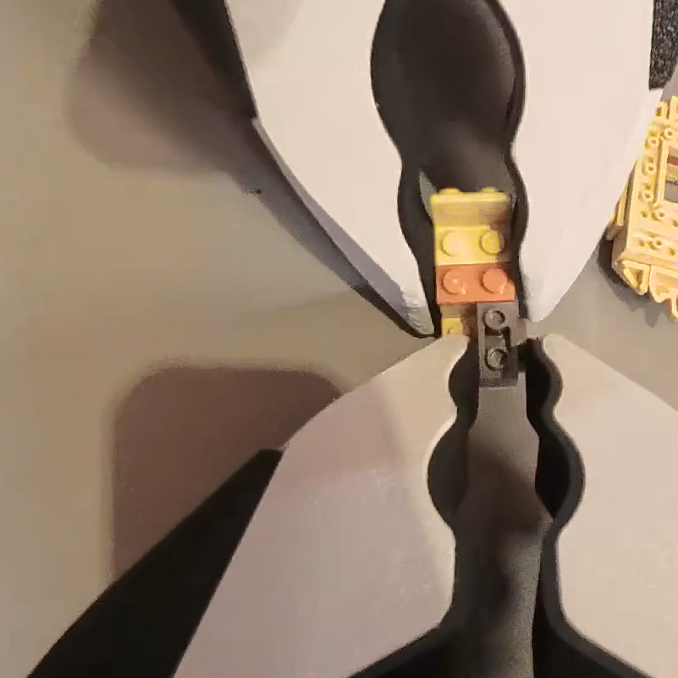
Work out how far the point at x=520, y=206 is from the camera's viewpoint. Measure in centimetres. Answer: Approximately 12.8 cm.
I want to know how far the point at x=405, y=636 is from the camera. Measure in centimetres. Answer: About 6.8 cm.
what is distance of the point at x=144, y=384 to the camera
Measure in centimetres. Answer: It's about 15.8 cm away.
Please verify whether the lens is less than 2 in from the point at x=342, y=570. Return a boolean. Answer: false
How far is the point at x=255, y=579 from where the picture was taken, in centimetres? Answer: It's 7.9 cm away.
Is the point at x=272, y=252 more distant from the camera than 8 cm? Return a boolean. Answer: true
